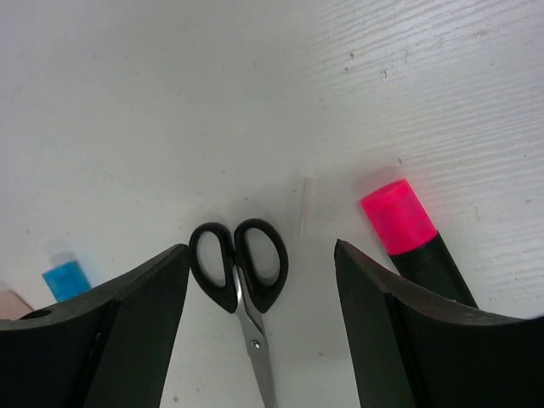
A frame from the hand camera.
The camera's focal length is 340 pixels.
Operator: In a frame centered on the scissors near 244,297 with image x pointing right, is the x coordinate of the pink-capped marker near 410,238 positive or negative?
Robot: positive
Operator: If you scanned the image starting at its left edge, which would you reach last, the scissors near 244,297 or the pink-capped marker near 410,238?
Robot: the pink-capped marker
